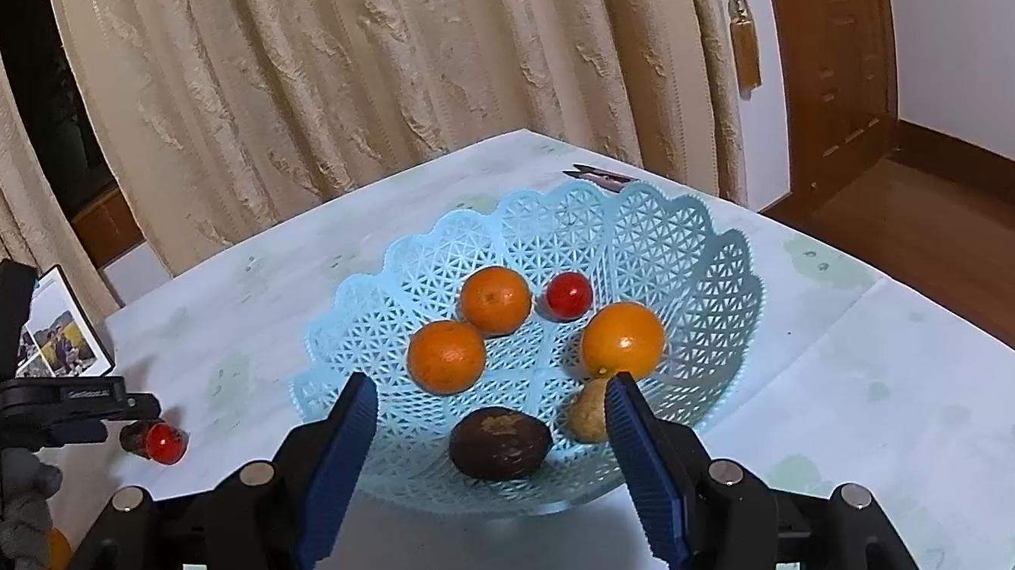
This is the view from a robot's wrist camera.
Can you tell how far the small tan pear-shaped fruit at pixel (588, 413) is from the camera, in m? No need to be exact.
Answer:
0.17 meters
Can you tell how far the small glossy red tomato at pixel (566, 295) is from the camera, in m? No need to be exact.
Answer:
0.25 meters
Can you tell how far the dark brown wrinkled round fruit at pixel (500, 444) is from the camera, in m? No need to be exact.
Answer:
0.17 meters
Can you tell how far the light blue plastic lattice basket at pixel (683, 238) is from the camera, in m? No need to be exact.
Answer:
0.23 meters
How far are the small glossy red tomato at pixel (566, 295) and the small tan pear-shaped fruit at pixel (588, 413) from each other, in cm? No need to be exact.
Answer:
8 centimeters
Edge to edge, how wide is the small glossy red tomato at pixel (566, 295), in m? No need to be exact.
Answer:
0.03 meters
